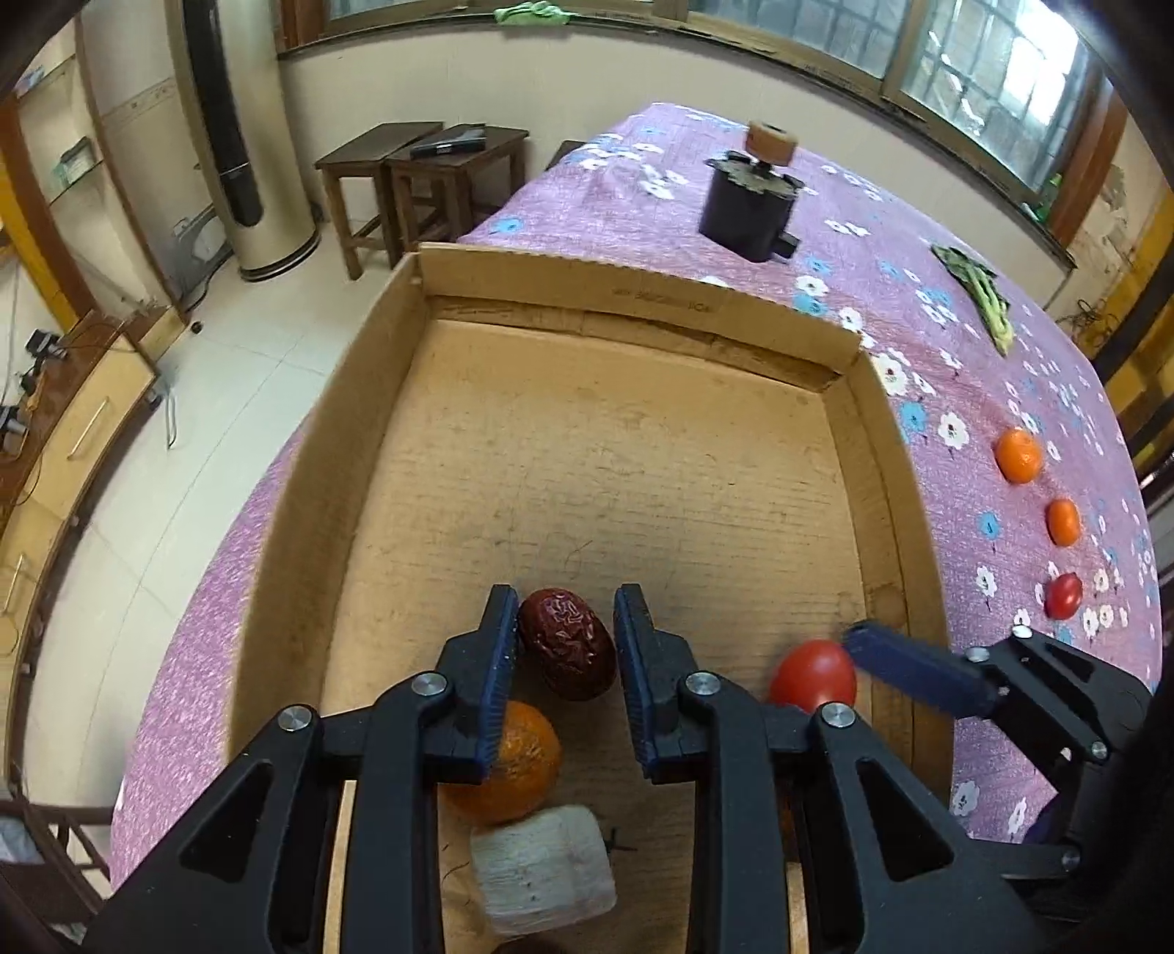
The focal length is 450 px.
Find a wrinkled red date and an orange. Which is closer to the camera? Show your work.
Wrinkled red date: at (566, 644), depth ≈ 10.8 cm
Orange: at (513, 764), depth ≈ 8.6 cm
Compare the depths: 8.6 < 10.8
Closer to the camera: orange
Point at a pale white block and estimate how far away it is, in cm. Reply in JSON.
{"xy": [541, 870], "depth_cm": 7.1}
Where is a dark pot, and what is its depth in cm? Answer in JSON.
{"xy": [748, 202], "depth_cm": 22.3}
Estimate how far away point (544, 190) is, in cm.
26.7
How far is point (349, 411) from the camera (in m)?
0.131
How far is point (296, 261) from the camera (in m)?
1.391
